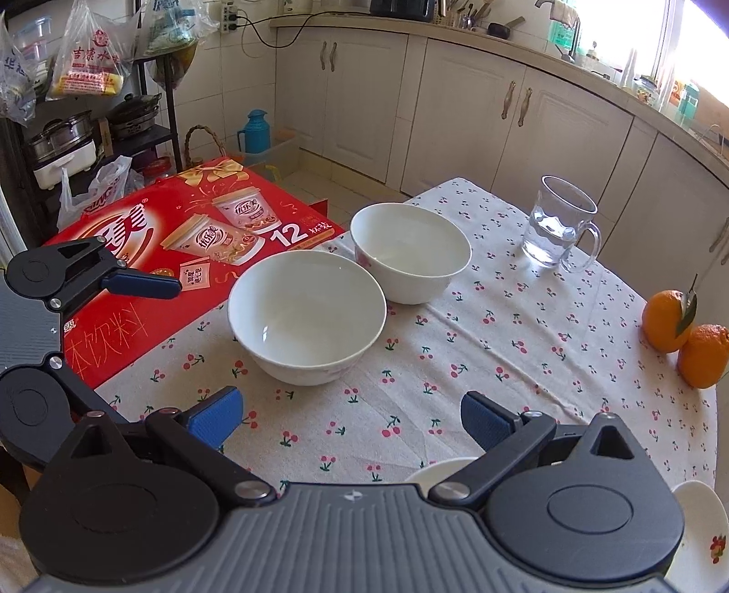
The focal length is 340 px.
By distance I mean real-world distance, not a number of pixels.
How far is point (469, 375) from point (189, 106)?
1637 mm

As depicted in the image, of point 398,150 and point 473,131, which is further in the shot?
point 398,150

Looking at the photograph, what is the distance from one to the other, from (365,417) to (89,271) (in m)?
0.210

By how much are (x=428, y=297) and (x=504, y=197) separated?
101.6 cm

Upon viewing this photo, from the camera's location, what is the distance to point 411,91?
1080 mm

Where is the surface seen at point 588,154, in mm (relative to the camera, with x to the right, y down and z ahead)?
(740, -495, 787)

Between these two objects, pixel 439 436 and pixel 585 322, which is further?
pixel 585 322

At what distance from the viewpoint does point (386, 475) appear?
0.207 metres

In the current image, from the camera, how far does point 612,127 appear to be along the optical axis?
675 mm

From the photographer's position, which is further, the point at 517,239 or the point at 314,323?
the point at 517,239

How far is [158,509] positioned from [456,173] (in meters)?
1.333

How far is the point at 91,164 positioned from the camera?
783mm

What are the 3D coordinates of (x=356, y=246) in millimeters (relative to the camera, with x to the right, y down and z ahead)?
(3, -55, 276)

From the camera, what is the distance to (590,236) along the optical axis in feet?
3.022

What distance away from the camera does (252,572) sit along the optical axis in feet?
0.109

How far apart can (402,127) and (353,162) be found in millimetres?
344

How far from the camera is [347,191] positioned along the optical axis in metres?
1.571

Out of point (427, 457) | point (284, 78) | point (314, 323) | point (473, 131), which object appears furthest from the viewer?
point (284, 78)

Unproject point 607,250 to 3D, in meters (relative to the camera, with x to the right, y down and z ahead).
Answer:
(0.864, -0.213, 0.899)

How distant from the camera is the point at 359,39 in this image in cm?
105.3

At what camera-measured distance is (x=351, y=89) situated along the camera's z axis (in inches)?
48.83

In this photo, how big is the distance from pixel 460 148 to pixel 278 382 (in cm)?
116.6

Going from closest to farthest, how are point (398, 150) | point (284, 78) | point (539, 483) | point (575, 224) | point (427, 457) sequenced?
point (539, 483) < point (427, 457) < point (575, 224) < point (398, 150) < point (284, 78)
